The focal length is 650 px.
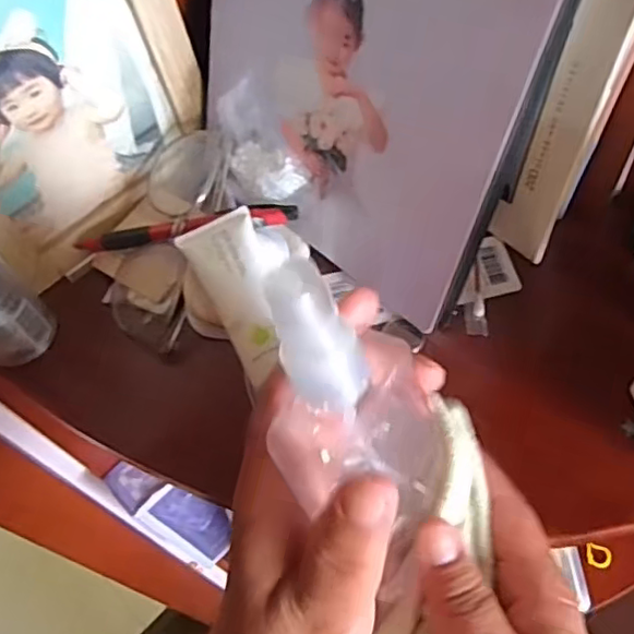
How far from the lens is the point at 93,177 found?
0.413 metres

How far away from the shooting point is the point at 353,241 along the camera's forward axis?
376mm

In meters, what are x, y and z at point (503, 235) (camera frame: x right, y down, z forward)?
(0.118, -0.050, 0.393)

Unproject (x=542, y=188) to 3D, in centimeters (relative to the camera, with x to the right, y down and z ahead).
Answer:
(12.7, -7.0, 34.8)

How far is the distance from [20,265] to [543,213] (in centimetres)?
30.9

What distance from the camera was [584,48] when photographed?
0.293 m

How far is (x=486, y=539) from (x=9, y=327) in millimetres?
281

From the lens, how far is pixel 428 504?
0.239 m

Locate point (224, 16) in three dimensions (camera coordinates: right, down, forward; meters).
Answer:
(-0.049, -0.171, 0.383)

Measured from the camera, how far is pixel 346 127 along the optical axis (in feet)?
1.132

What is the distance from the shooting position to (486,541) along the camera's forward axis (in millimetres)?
240

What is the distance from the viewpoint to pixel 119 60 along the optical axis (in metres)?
0.381

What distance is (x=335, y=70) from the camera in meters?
0.334

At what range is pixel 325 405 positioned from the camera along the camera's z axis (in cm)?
18.6
